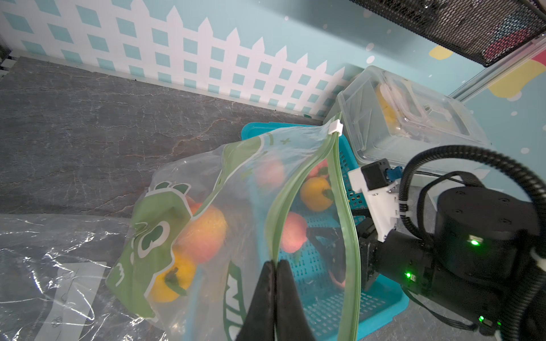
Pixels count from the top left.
Input: In this image, is the surface at (475, 73) over 50 inches away from the camera? Answer yes or no.
Output: no
Input: camera-to-surface at (242, 17) minus camera-to-surface at (362, 186)?
Output: 6.5 inches
Input: Compare the depth of the surface at (126, 85) and the surface at (461, 80); which is closer to the camera?
Output: the surface at (126, 85)
Input: How far apart are the surface at (461, 80) and the surface at (475, 73) in real space, point to point?
Output: 1.4 inches
Input: How much distance separates the camera from the surface at (192, 117)?
Output: 17.9 inches
